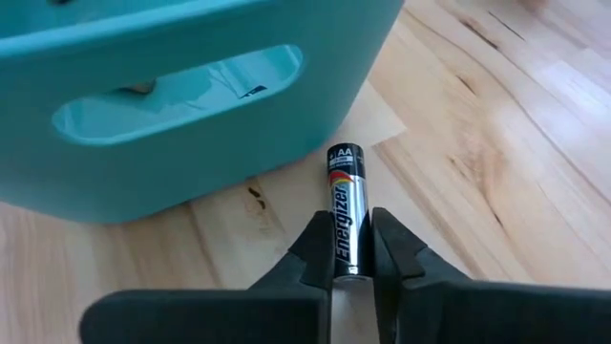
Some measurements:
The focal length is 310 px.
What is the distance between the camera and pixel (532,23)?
Around 171 mm.
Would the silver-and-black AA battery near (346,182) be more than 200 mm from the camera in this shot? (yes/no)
No.
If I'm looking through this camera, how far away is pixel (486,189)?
Around 122 mm.
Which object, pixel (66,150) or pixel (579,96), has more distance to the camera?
Pixel (579,96).
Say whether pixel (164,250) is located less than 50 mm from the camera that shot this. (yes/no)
No.
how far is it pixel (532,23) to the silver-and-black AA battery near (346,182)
Around 156 mm.
